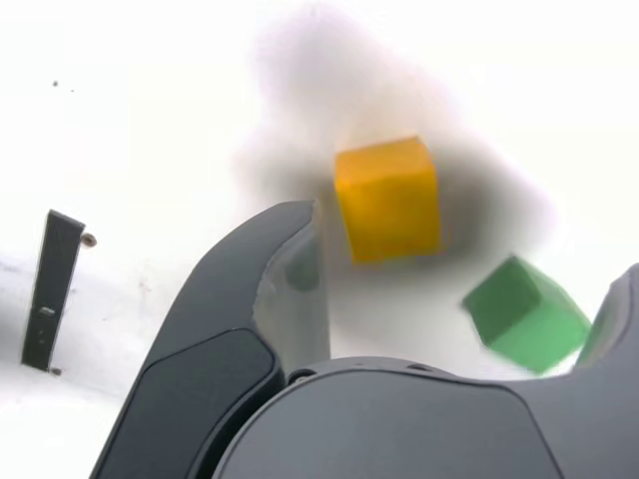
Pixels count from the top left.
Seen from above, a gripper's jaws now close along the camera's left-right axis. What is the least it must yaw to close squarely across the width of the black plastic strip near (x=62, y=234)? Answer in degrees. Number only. 26
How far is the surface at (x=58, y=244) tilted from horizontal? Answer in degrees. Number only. 0
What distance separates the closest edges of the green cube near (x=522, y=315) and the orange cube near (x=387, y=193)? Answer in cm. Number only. 6.0
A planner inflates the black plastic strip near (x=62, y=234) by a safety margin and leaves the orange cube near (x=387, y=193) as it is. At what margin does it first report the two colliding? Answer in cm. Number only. 15.0
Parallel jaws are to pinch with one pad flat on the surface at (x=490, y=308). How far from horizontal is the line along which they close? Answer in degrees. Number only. 1
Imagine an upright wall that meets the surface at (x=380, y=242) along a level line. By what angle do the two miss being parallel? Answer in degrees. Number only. 86
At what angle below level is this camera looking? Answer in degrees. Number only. 58
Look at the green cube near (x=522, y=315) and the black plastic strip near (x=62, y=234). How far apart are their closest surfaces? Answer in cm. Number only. 22.5
